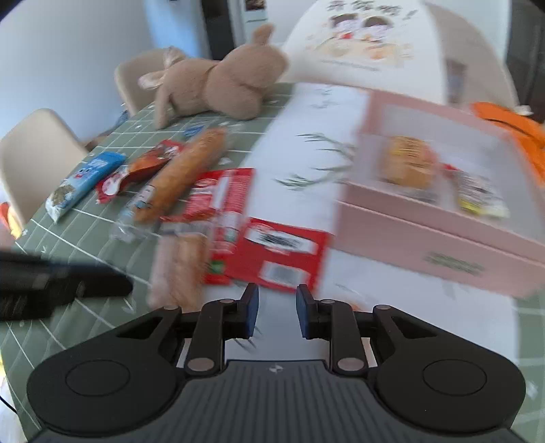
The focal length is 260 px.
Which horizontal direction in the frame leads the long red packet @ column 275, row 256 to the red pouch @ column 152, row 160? Left.
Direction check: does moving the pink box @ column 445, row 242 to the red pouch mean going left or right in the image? Left.
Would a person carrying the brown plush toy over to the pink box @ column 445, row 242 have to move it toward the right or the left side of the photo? Right.
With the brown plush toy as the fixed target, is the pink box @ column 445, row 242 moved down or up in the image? Up.
